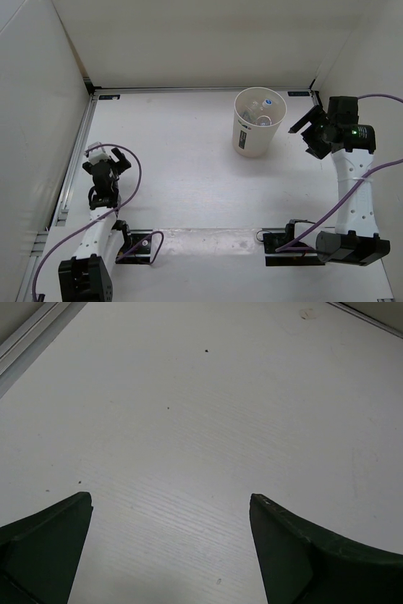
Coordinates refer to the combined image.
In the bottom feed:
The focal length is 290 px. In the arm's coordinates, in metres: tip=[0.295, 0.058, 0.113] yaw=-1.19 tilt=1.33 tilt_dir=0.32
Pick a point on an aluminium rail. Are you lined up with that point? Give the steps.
Aluminium rail: at (11, 353)
Spot straight below the gripper: (144, 539)
Offset right in the picture ≈ -0.151 m
Offset up in the picture ≈ 0.186 m
Picture right, in the arm's axes = (cos(yaw), sin(yaw)) = (cos(-1.19), sin(-1.19)) = (0.372, -0.928)
Picture up, in the arm's axes = (-sin(yaw), cos(yaw)) = (0.928, 0.372)
Move = offset right × picture right + offset up × picture up = -0.151 × (0.372, -0.928) + 0.186 × (0.928, 0.372) = (0.116, 0.209) m
Target = tip + move = (0.295, 0.058) + (0.116, 0.209) = (0.411, 0.267) m
Length of the move = √(0.116² + 0.209²) = 0.239 m
Lined up (within 0.02 m)? 0.239 ≥ 0.02, so no
